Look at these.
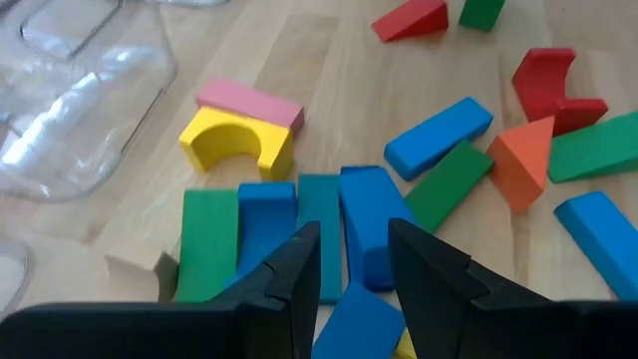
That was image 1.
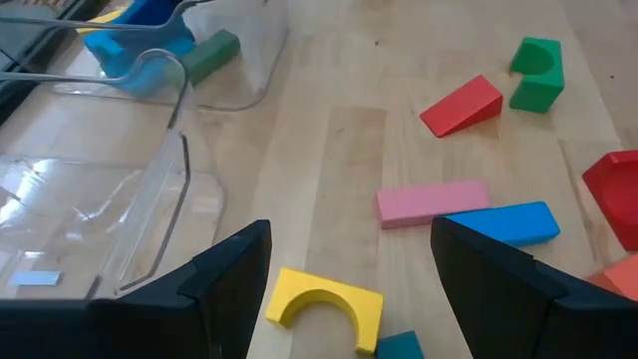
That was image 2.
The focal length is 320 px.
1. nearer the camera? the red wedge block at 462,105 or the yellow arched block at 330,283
The yellow arched block
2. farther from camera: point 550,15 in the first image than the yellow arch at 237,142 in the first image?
Yes
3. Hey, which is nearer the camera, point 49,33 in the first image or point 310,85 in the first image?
Point 49,33 in the first image
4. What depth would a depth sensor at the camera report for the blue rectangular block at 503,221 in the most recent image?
Approx. 0.208 m
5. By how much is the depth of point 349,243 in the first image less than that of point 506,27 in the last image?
0.166 m
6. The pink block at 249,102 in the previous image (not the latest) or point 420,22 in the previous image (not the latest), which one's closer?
The pink block at 249,102 in the previous image (not the latest)
